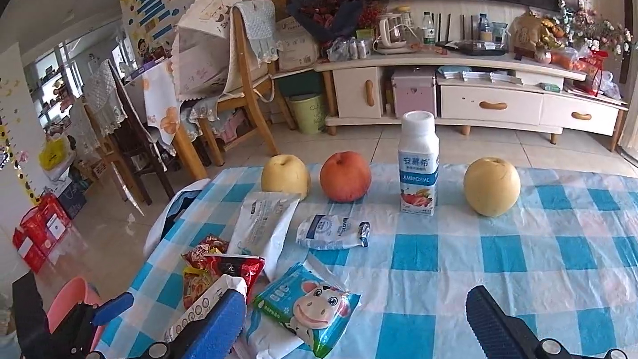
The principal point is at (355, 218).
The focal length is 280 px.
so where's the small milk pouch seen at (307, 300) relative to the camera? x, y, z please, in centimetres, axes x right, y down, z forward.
(-4.9, 8.4, 25.4)
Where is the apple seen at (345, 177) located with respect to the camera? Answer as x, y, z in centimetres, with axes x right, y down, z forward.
(-1.8, -5.1, 38.7)
